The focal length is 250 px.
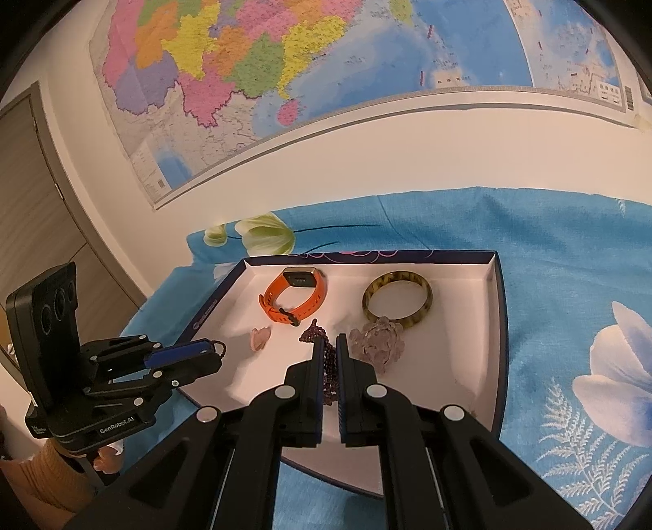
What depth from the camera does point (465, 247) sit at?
24.3cm

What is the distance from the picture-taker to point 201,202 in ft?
1.438

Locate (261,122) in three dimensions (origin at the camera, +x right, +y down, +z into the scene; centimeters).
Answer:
(-8.7, -20.9, 27.2)

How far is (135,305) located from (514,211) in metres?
1.524

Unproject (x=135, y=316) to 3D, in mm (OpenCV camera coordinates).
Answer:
(-397, 72, 402)

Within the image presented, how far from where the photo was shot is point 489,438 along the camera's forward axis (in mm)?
50

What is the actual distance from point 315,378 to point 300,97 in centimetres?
28.9

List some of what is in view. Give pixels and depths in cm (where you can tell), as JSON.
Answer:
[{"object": "mottled bangle", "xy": [397, 300]}, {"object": "door", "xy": [36, 203]}, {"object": "dark red beaded bracelet", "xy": [327, 367]}, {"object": "pink charm ring", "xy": [261, 338]}, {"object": "orange smartwatch", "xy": [297, 295], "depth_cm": 26.8}]

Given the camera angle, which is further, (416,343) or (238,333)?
(238,333)

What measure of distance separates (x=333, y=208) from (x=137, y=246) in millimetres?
941

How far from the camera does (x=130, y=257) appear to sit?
972 mm

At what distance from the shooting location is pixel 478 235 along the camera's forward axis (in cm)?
23.1

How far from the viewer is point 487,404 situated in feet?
0.383

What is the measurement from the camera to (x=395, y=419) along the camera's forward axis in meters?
0.063

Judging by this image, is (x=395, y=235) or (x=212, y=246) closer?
(x=395, y=235)

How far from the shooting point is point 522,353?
0.131m

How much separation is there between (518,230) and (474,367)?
0.162 m

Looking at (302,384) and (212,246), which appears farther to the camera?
(212,246)
